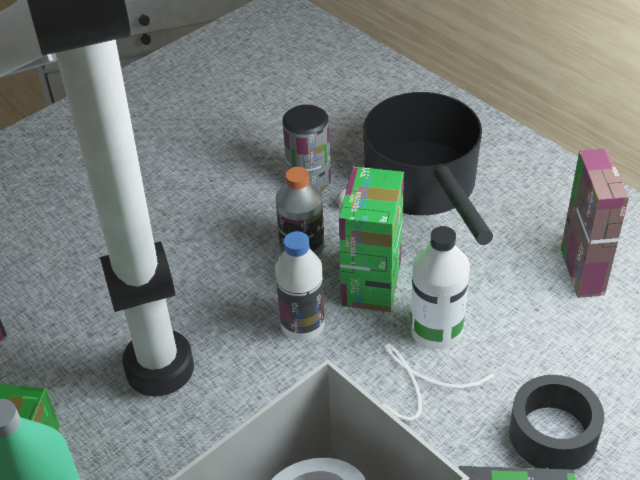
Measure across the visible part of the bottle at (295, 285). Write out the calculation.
True size ≈ 5.6 cm
Opposite edges: (277, 287), (322, 284)
Size in the image = √((322 − 277)² + (287 − 284)²) = 45 px
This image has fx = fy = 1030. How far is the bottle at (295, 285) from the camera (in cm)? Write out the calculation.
Depth = focal length × true size / size in the image = 1030 × 5.6 / 45 = 128.2 cm
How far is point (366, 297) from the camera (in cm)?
134.2
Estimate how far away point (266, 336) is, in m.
1.334
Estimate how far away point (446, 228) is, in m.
1.217
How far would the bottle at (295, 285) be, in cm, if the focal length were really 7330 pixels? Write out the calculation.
Depth = focal length × true size / size in the image = 7330 × 5.6 / 45 = 912.2 cm
